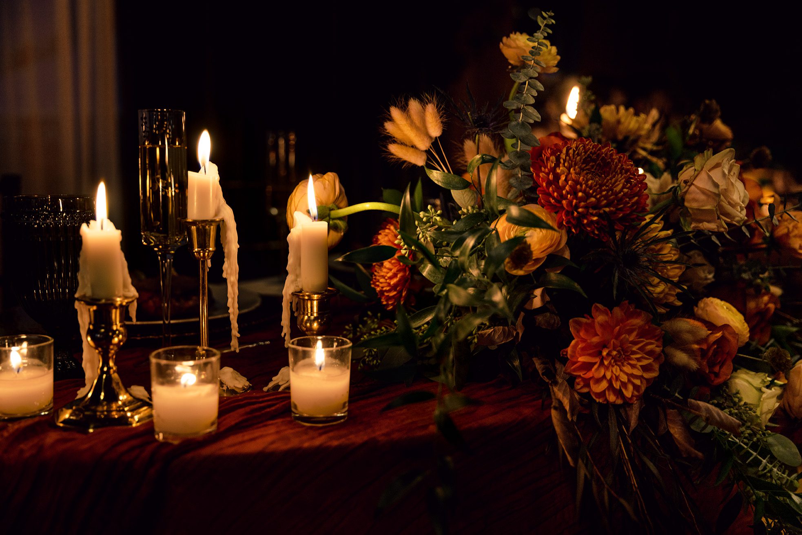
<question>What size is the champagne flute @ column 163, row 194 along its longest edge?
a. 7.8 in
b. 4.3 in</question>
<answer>a.</answer>
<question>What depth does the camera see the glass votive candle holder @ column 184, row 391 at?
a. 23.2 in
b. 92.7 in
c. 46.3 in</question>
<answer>a.</answer>
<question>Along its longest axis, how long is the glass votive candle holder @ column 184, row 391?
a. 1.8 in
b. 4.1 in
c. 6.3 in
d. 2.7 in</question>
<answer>d.</answer>
